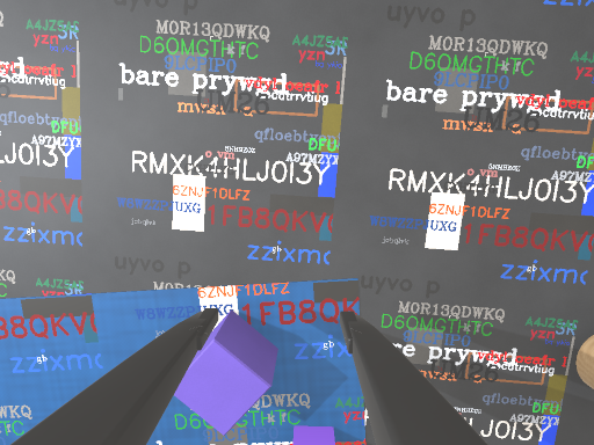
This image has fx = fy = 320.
am i left of the cube seen at [229, 373]
Reply YES or NO. NO
Is the spot at pixel [513, 363] inside 70 mm of the manipulator's finger tips? Reply YES or NO. NO
Report the distance the spot at pixel [486, 58] lies ahead of the fingertips along the gripper's heading. Use millimetres. No need to be exact. Leave out the unit. 43
Robot, how far forward along the approach axis is the spot at pixel [250, 78] from your fingertips in millimetres? No need to be exact. Leave out the unit. 46
Please state the horizontal and vertical adjustment that aligns the gripper's axis with the spot at pixel [486, 58]. Use millimetres. No need to be exact. 121 right, 141 up
What's the horizontal offset of the spot at pixel [250, 78] from the tool tip in this view in millimetres? No need to be exact. 20 left
